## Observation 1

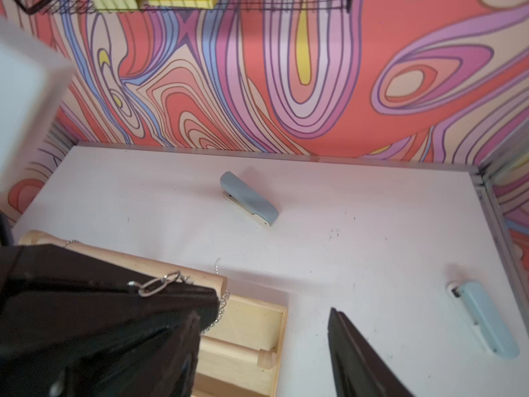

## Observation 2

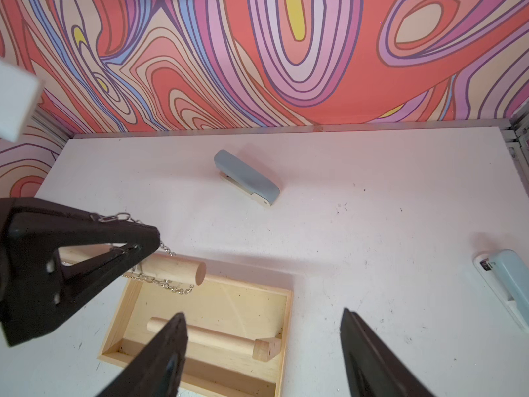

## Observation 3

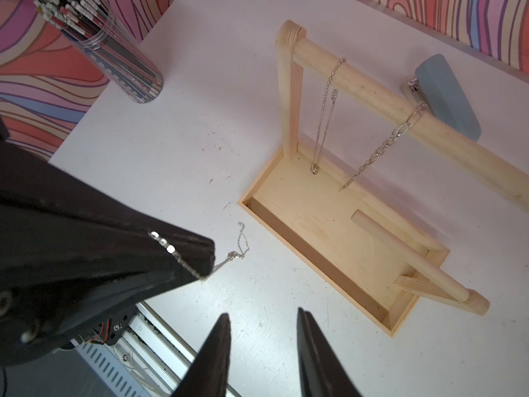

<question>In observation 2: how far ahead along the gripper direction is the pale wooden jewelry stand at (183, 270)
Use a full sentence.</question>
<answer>In the gripper's forward direction, the gap from the tips to the pale wooden jewelry stand at (183, 270) measures 74 millimeters.</answer>
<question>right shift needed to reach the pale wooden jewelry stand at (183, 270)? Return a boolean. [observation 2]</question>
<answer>false</answer>
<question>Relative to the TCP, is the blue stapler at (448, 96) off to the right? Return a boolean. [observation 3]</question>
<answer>true</answer>
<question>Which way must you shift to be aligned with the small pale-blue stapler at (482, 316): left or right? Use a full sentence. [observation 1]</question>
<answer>To grasp the small pale-blue stapler at (482, 316), the jaws have to slide right.</answer>
